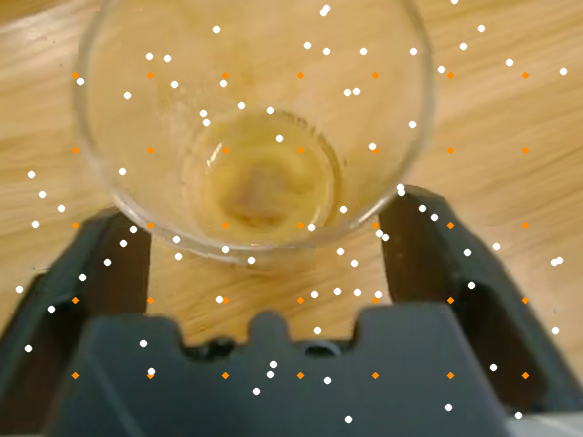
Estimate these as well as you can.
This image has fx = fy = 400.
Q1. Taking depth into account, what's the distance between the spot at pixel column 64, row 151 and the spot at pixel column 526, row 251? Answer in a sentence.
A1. distance from the spot at pixel column 64, row 151 to the spot at pixel column 526, row 251 is roughly 0.187 metres

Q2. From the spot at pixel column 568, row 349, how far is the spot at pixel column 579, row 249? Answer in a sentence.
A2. The distance of the spot at pixel column 568, row 349 from the spot at pixel column 579, row 249 is about 0.038 metres.

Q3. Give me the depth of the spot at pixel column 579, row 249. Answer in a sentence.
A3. In this image, the depth of the spot at pixel column 579, row 249 is roughly 0.161 metres.

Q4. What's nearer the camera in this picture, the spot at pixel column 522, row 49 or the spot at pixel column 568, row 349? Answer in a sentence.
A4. Comparing the spot at pixel column 522, row 49 and the spot at pixel column 568, row 349, the smaller distance from the camera belongs to the spot at pixel column 568, row 349.

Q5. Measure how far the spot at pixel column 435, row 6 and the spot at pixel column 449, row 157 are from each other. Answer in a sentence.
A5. distance from the spot at pixel column 435, row 6 to the spot at pixel column 449, row 157 is roughly 0.069 metres

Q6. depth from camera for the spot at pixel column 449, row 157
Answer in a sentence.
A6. The spot at pixel column 449, row 157 lies at roughly 0.166 metres from the camera.

